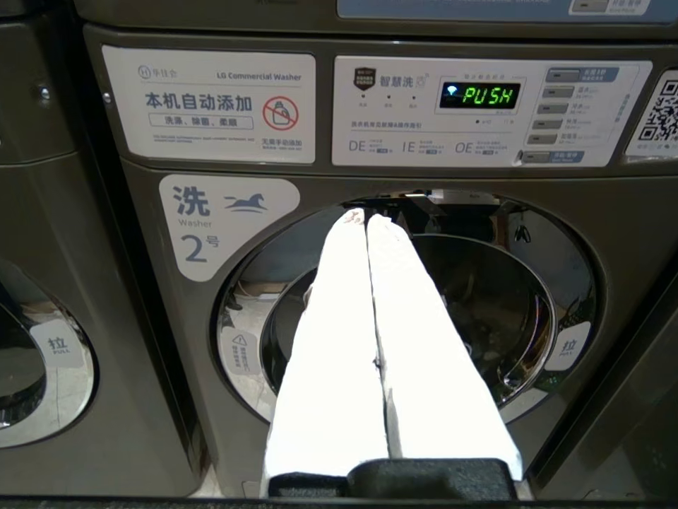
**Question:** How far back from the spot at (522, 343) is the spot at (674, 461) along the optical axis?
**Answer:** 15.9 centimeters

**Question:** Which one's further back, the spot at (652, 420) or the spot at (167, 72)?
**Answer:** the spot at (652, 420)

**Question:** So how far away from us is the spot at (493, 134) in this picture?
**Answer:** 44.3 centimeters

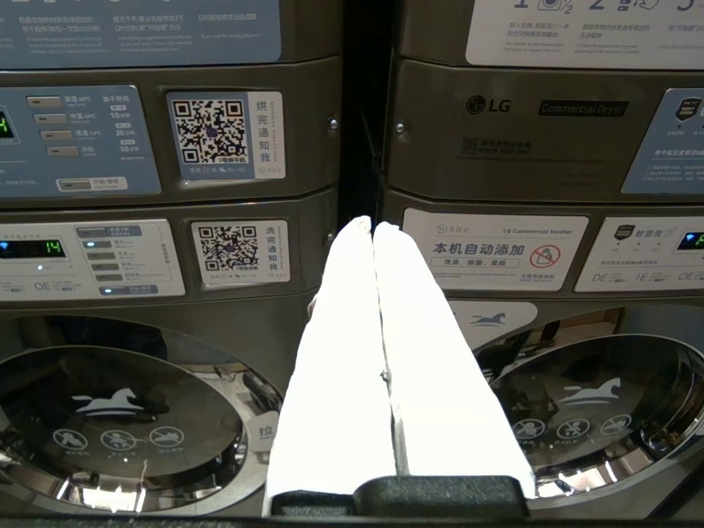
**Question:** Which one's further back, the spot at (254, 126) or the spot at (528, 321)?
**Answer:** the spot at (528, 321)

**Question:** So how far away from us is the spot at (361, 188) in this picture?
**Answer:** 54.1 centimeters

